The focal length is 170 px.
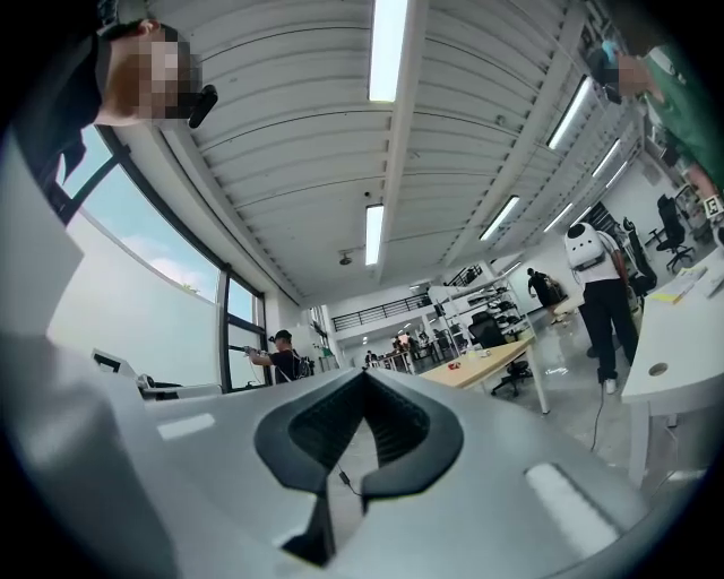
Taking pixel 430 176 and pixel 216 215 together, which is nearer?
pixel 216 215

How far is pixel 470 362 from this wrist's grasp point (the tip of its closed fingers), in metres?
1.744

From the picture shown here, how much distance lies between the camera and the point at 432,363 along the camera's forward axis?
14.316ft

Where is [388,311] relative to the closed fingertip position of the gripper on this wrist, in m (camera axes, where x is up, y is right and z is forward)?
(-0.663, 0.589, 4.164)

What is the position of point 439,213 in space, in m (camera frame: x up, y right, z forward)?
(1.148, 1.205, 2.549)

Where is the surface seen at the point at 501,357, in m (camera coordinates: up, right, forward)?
(-0.577, 1.049, 1.050)

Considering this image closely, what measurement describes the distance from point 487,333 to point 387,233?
2095 millimetres

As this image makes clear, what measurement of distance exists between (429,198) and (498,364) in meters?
2.182

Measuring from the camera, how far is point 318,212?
197.5cm

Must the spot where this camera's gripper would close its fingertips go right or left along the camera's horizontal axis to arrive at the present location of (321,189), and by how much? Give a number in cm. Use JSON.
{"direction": "left", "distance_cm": 47.5}

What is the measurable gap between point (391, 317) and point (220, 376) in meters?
3.639

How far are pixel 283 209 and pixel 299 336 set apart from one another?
1.727m

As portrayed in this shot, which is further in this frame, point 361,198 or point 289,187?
point 361,198

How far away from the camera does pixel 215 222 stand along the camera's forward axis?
1311mm

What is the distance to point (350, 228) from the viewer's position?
239.6 cm

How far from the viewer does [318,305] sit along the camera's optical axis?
12.259 ft

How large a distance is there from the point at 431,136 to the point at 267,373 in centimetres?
357.5

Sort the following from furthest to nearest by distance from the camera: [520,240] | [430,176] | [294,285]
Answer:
[520,240] → [294,285] → [430,176]

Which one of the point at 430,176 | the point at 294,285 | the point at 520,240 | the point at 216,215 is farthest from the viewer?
the point at 520,240

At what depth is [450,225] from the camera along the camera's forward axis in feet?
9.539

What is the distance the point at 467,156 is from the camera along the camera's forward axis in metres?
1.664

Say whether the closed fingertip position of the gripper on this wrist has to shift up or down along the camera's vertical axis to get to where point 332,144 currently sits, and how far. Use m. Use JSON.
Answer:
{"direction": "up", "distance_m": 1.343}

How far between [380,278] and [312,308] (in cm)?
169.0

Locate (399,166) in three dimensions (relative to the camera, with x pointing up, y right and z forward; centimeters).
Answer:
(118.5, 34.7, 152.0)

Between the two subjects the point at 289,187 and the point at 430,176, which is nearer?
the point at 289,187

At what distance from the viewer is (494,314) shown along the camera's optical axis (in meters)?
3.229

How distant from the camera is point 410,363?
13.792 feet
